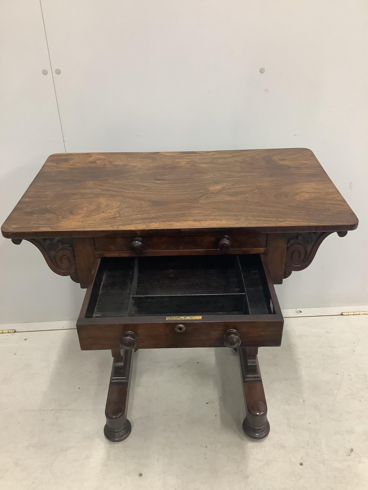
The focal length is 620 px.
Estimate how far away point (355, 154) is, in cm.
182.2
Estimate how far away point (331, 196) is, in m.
1.468
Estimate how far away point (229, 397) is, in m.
1.780
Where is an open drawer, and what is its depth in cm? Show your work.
Pixel: (179, 303)
Opposite edges: (82, 305), (277, 298)
Apparent size = √((277 − 82)² + (305 − 298)²) = 195 px
Physical size ≈ 49.4 cm
Distance = focal length × physical size ÷ apparent size = 620 × 49.4 ÷ 195 = 157.1 cm
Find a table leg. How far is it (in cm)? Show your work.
Pixel: (253, 394)
Opposite edges: (247, 347), (259, 438)
Apparent size = √((259 − 247)² + (438 − 347)²) = 92 px
Physical size ≈ 24.8 cm
Distance = focal length × physical size ÷ apparent size = 620 × 24.8 ÷ 92 = 167.1 cm
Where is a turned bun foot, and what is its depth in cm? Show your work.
Pixel: (256, 421)
Opposite edges: (256, 401), (256, 438)
Apparent size = 438 − 401 = 37 px
Physical size ≈ 9.9 cm
Distance = focal length × physical size ÷ apparent size = 620 × 9.9 ÷ 37 = 165.9 cm
